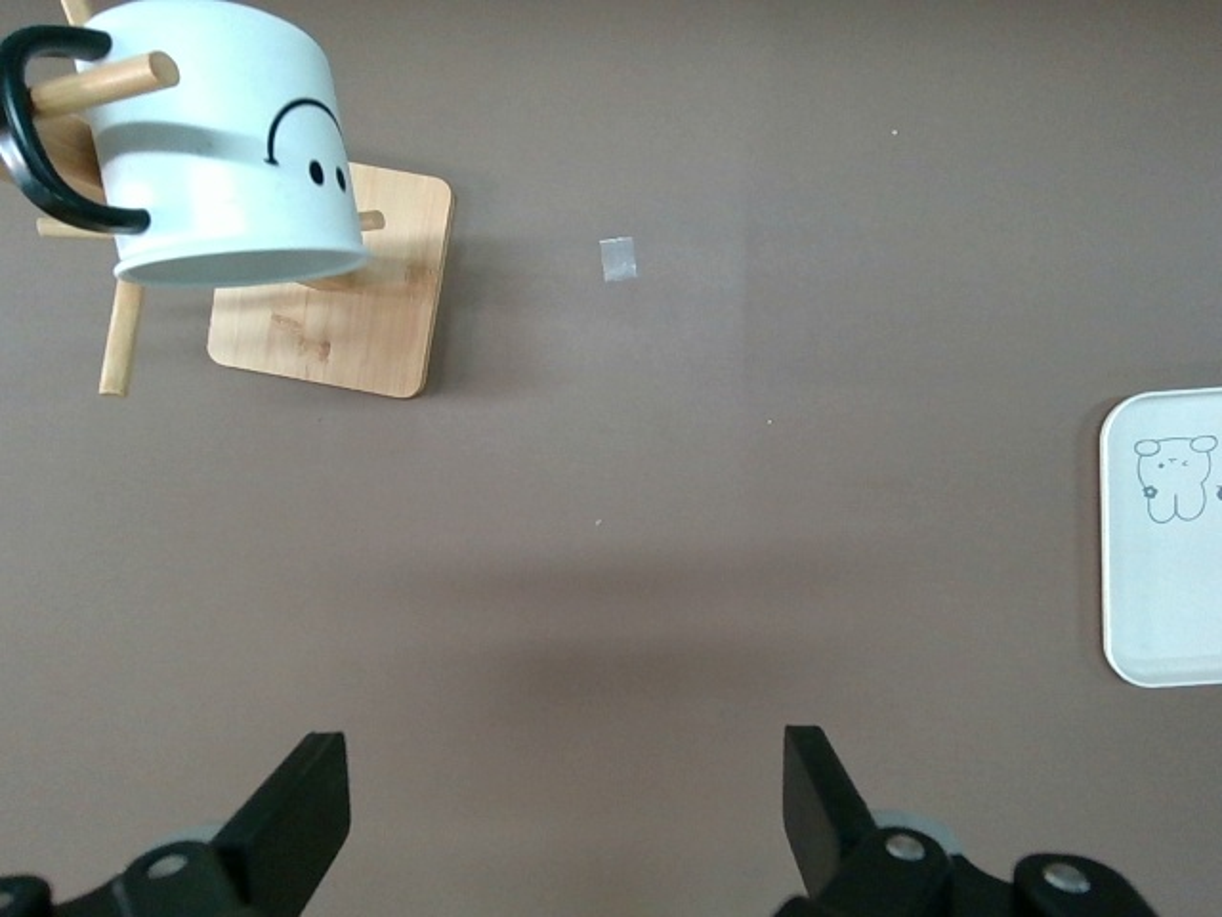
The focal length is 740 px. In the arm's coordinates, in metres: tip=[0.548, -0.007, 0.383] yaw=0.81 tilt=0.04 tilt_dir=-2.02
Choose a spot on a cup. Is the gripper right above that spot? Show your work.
Cup: at (226, 182)
Going straight down, the gripper lands at: (622, 498)
Gap right in the picture ≈ -0.134 m
Gap up in the picture ≈ 0.157 m
Picture right, in the arm's axes = (cos(yaw), sin(yaw)) = (cos(0.81), sin(0.81)) = (0.689, 0.724)
Picture up, in the arm's axes = (-sin(yaw), cos(yaw)) = (-0.724, 0.689)
Move = gap right · picture right + gap up · picture up = -0.134 · (0.689, 0.724) + 0.157 · (-0.724, 0.689) = (-0.206, 0.011) m
Goal = tip + move = (0.548, -0.007) + (-0.206, 0.011) = (0.342, 0.004) m
Distance to move = √((-0.206)² + 0.011²) = 0.206 m
Lined up (within 0.02 m)? 0.206 ≥ 0.02, so no
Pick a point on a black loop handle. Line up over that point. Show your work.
Black loop handle: at (90, 211)
Going straight down, the gripper lands at: (622, 498)
Gap right in the picture ≈ -0.170 m
Gap up in the picture ≈ 0.143 m
Picture right, in the arm's axes = (cos(yaw), sin(yaw)) = (cos(0.81), sin(0.81)) = (0.689, 0.724)
Picture up, in the arm's axes = (-sin(yaw), cos(yaw)) = (-0.724, 0.689)
Move = gap right · picture right + gap up · picture up = -0.170 · (0.689, 0.724) + 0.143 · (-0.724, 0.689) = (-0.221, -0.025) m
Goal = tip + move = (0.548, -0.007) + (-0.221, -0.025) = (0.327, -0.032) m
Distance to move = √((-0.221)² + (-0.025)²) = 0.222 m
Lined up before the move (within 0.02 m)? 0.222 ≥ 0.02, so no
